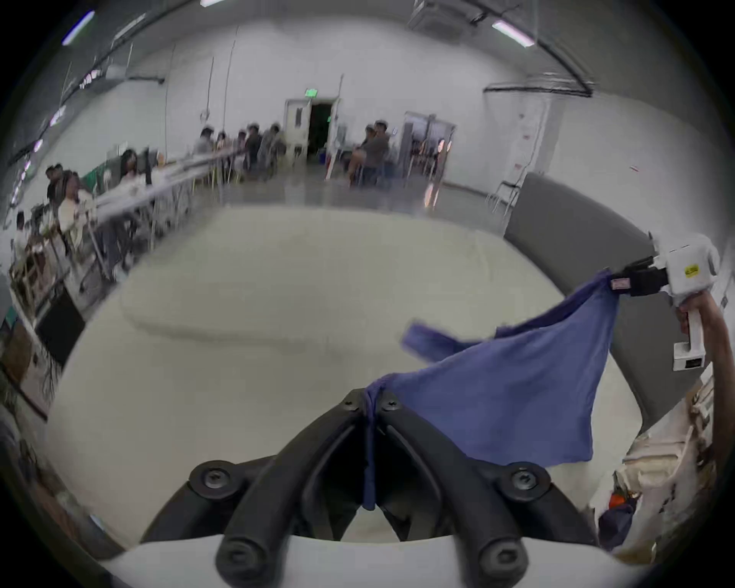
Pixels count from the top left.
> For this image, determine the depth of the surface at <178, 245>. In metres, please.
0.68 meters
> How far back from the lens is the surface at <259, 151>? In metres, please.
3.23 meters
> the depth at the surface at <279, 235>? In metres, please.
0.82 meters
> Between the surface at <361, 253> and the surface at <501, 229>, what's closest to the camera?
the surface at <361, 253>
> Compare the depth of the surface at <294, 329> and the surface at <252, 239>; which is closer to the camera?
the surface at <294, 329>
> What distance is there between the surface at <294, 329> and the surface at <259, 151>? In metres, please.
4.37 meters
